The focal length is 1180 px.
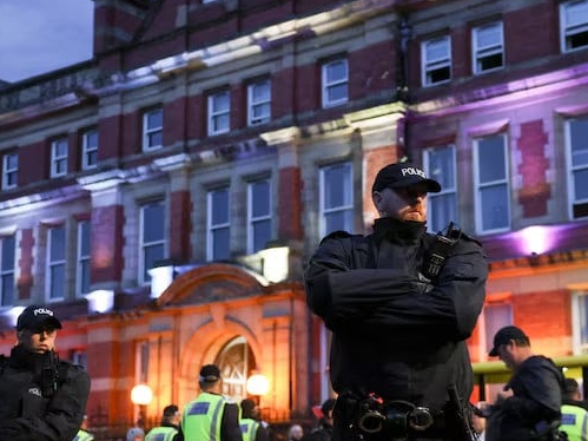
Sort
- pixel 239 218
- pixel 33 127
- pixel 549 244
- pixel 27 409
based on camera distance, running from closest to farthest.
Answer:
pixel 27 409, pixel 549 244, pixel 239 218, pixel 33 127

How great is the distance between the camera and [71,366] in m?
6.76

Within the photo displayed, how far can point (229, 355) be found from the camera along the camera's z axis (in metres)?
30.8

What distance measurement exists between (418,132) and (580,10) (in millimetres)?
4510

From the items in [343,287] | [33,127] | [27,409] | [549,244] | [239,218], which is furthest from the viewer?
[33,127]

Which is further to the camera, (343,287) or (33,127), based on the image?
(33,127)

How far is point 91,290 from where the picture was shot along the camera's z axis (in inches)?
1271

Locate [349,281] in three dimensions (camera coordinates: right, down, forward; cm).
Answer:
(23, 25, 480)

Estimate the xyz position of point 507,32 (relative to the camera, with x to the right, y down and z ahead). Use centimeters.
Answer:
(476, -419, 2630)

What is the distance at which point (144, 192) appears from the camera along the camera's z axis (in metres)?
31.8

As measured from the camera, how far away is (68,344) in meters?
32.8

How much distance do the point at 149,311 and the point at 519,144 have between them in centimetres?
1064

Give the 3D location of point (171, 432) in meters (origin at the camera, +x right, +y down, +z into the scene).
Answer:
(-1.58, 2.73, 15.14)

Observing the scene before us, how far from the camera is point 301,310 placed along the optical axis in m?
27.6

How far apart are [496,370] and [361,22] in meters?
11.0

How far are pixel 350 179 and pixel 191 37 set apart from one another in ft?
22.4

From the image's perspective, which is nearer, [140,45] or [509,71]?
[509,71]

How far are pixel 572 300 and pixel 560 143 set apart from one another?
3358 mm

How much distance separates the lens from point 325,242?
5.24m

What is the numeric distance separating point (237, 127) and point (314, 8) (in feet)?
11.9

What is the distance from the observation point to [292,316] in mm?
27474

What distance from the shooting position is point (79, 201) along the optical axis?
111 feet

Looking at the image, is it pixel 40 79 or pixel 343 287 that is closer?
pixel 343 287
